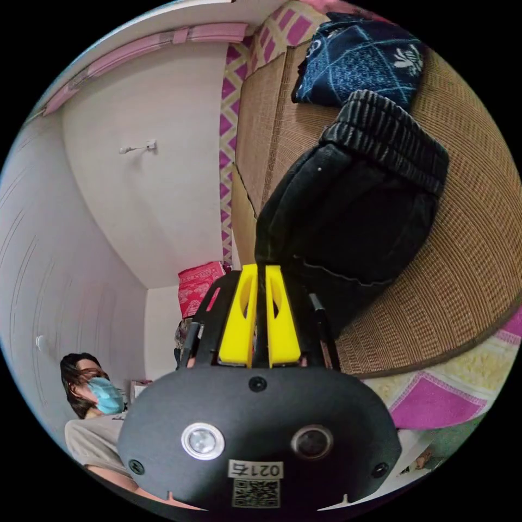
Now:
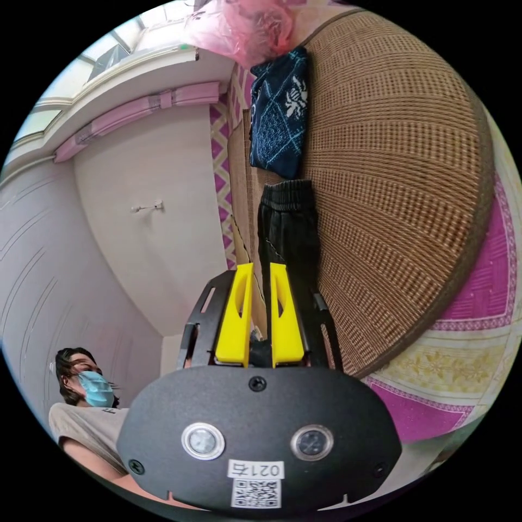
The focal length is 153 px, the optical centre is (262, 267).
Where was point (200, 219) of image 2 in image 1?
[197, 164]
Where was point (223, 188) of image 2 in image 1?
[227, 132]
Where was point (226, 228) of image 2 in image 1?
[225, 175]
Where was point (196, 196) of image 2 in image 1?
[196, 137]
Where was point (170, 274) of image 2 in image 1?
[157, 224]
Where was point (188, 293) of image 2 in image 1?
[176, 245]
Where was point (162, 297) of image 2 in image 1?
[147, 249]
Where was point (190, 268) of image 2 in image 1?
[179, 218]
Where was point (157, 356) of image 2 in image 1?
[142, 311]
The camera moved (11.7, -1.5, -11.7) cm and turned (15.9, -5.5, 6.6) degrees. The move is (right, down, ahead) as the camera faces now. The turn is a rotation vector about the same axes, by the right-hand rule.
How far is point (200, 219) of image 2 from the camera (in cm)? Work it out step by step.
Same point in image 1: (197, 164)
Lens distortion: too large to triangulate
Depth by eye ~ 170.7 cm
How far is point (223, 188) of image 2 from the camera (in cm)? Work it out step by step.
Same point in image 1: (227, 132)
Lens distortion: too large to triangulate
Depth by eye ~ 155.1 cm
